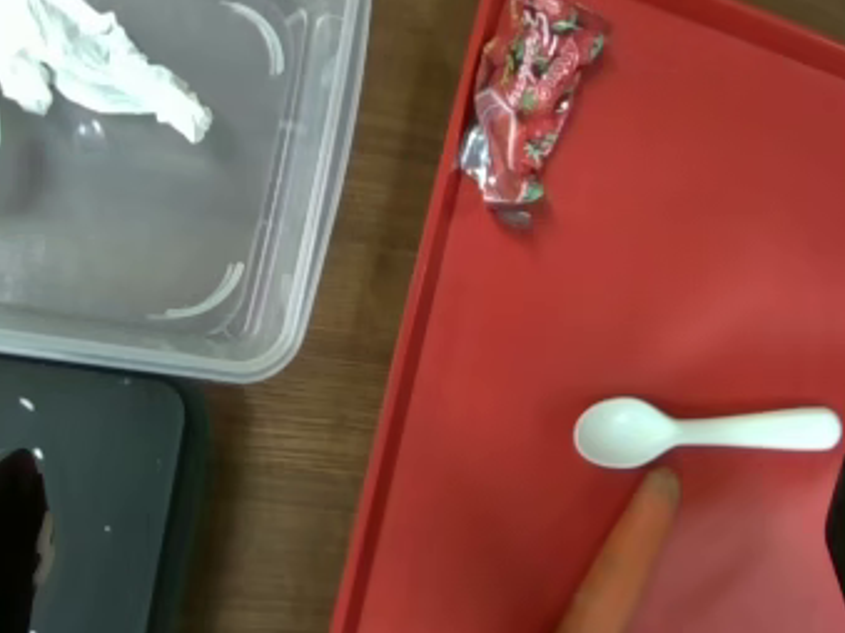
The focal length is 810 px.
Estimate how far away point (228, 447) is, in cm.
34.9
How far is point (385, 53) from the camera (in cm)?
39.7
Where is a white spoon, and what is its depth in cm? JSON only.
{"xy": [629, 432], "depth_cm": 38.6}
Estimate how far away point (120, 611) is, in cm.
32.5
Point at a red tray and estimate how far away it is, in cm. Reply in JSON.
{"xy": [719, 282], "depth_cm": 42.9}
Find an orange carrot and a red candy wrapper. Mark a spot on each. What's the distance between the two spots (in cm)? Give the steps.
Orange carrot: pixel (589, 611), depth ≈ 36.0 cm
Red candy wrapper: pixel (547, 43), depth ≈ 40.3 cm
Difference across the image ≈ 26.3 cm
Depth difference = 40.3 − 36.0 = 4.3 cm
Distance = √(difference across the image² + depth difference²) = √(26.3² + 4.3²) = 26.6 cm
